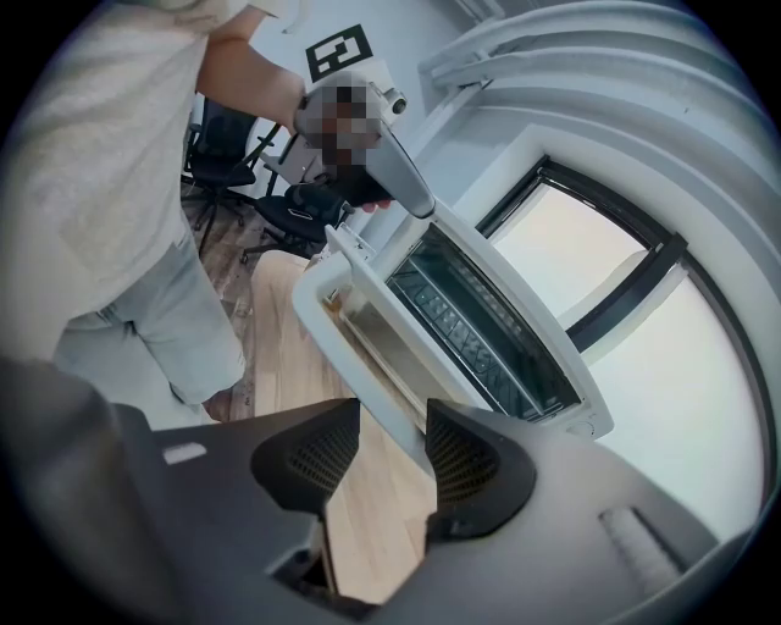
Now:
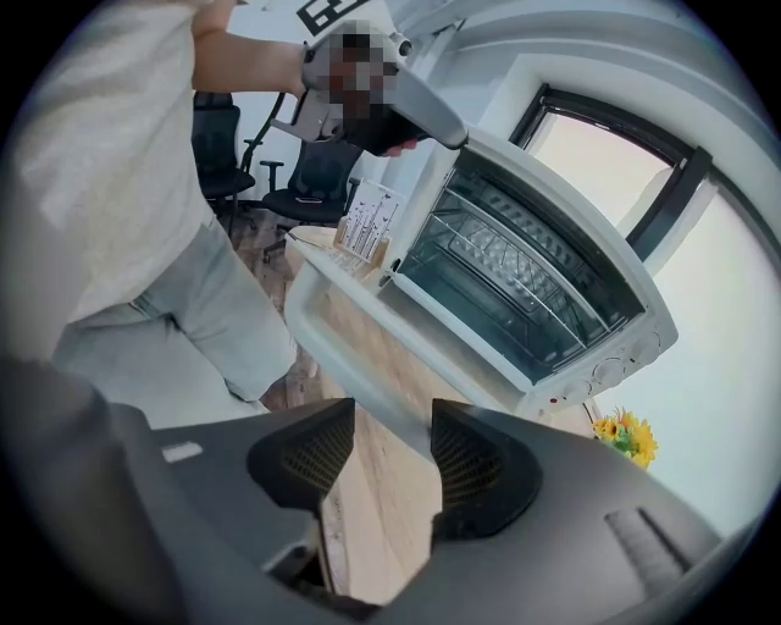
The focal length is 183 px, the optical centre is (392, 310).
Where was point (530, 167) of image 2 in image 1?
[483, 253]
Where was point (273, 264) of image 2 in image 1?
[249, 266]
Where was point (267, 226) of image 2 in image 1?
[255, 226]
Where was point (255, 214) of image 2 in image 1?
[247, 211]
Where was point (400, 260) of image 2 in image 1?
[356, 311]
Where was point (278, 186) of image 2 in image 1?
[275, 192]
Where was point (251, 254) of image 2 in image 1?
[231, 251]
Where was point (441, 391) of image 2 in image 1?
[367, 443]
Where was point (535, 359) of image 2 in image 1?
hidden
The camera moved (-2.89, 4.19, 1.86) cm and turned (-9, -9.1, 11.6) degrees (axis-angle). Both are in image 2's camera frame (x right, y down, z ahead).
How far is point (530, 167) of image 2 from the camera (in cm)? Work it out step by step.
Match in image 1: (483, 253)
Lens distortion: too large to triangulate
Depth by eye ≈ 13.7 cm
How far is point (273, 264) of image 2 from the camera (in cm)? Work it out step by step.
Match in image 1: (249, 266)
Lens distortion: too large to triangulate
Depth by eye ≈ 118.4 cm
